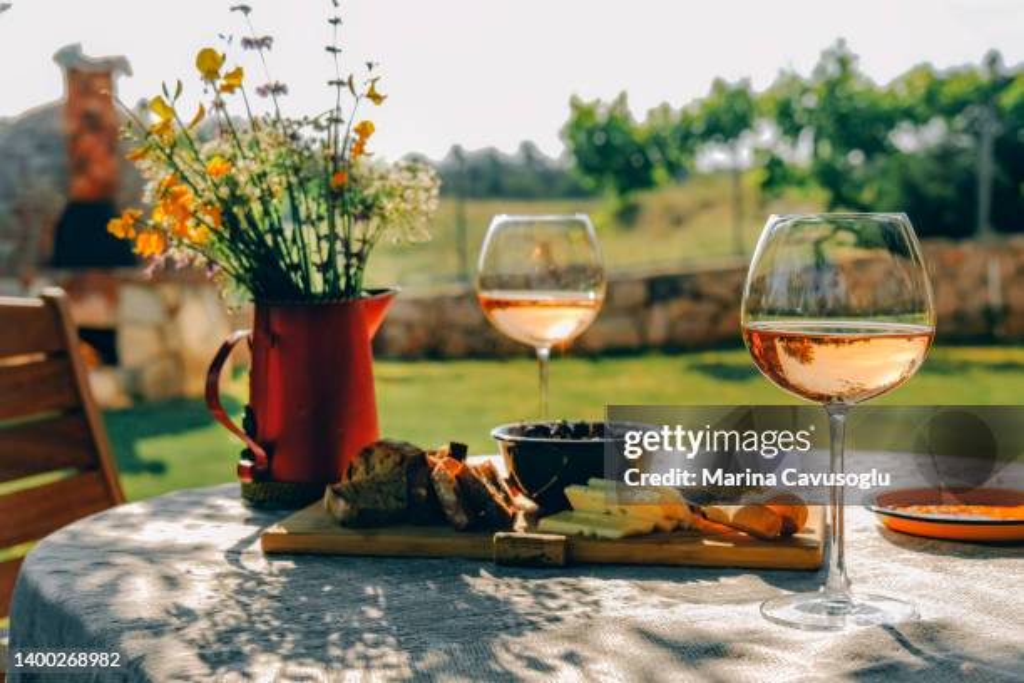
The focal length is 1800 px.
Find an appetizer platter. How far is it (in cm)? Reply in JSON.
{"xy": [527, 529], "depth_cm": 125.6}
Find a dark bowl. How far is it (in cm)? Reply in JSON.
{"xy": [549, 462], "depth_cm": 128.8}
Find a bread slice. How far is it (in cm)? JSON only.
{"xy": [378, 486], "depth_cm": 126.9}
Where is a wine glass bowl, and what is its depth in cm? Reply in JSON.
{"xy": [839, 355], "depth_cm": 108.8}
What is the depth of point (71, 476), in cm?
169.5
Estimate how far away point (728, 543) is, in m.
1.203
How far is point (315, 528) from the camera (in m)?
1.253
